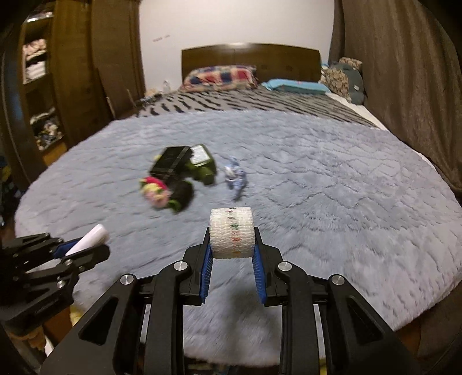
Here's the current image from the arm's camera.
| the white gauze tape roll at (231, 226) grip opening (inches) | 1 |
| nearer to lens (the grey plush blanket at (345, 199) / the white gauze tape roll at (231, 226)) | white gauze tape roll |
